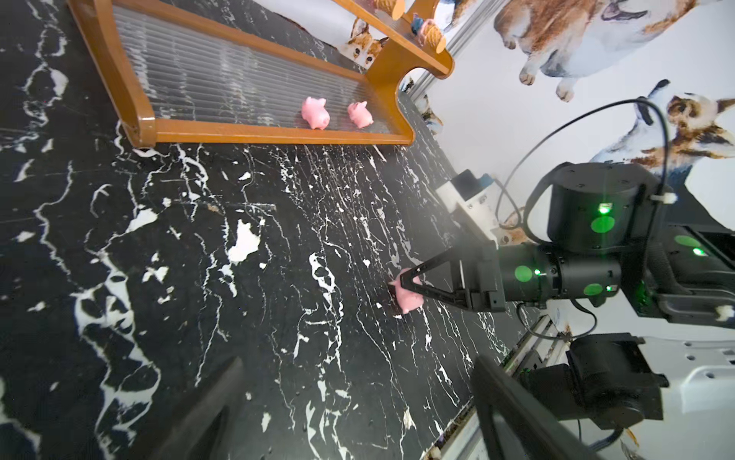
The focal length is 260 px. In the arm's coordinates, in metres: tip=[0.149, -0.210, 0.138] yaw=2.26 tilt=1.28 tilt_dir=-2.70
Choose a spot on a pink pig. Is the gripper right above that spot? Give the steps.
Pink pig: pixel (315, 114)
Where the gripper would land: (238, 412)
Error right in the image ~ -0.008 m (measured parallel to the ground, though from here the point appears right of the landing spot)
Error up in the image ~ 0.311 m
Image right, in the arm's axes = (cos(yaw), sin(yaw)) = (cos(2.26), sin(2.26)) = (-0.636, 0.772)
Image up, in the arm's axes = (-sin(yaw), cos(yaw)) = (-0.772, -0.636)
Move = error right * image right + error up * image up = -0.008 * (-0.636, 0.772) + 0.311 * (-0.772, -0.636) = (-0.235, -0.204) m
New position = tip + move = (0.149, -0.210) + (-0.235, -0.204) = (-0.086, -0.414) m
Length of the move = sqrt((-0.235)**2 + (-0.204)**2) = 0.311 m
Lined up (within 0.02 m)? 0.311 >= 0.02, so no
